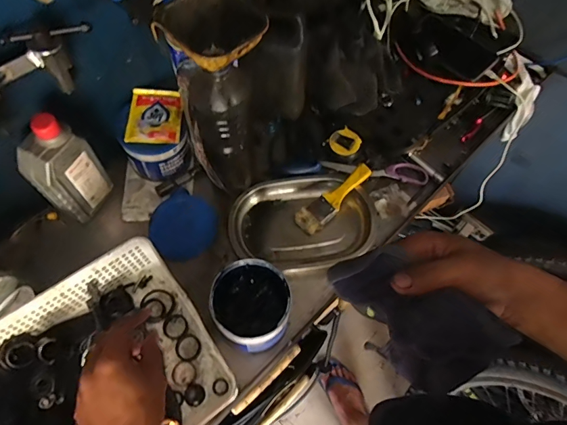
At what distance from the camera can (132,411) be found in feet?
1.211

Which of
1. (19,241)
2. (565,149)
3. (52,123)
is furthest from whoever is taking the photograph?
(565,149)

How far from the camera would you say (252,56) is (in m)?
0.642

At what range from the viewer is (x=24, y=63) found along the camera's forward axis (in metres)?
0.461

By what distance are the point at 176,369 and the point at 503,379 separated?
0.757m

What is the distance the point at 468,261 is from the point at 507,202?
90.5cm

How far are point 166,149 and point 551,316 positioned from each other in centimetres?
51.9

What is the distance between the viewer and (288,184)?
0.671 metres

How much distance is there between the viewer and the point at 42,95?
0.518 meters

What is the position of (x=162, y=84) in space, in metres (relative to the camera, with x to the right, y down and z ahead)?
(-0.190, -0.201, 0.647)

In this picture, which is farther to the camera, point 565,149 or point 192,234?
point 565,149

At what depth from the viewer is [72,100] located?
1.848ft

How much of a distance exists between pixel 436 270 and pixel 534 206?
0.899 m

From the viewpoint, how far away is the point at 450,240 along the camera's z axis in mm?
361

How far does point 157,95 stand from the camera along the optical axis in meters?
0.641

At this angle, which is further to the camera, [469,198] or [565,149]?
[469,198]

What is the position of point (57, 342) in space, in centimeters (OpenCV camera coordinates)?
(-30.0, 17.2, 54.6)

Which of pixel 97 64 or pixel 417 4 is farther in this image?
pixel 417 4

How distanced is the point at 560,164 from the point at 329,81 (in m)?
0.632

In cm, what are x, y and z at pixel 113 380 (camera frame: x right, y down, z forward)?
(-15.6, 15.4, 37.8)

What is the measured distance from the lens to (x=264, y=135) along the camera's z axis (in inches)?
29.28

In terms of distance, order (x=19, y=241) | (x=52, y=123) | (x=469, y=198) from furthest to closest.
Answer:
(x=469, y=198)
(x=19, y=241)
(x=52, y=123)

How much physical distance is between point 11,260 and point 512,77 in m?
0.909
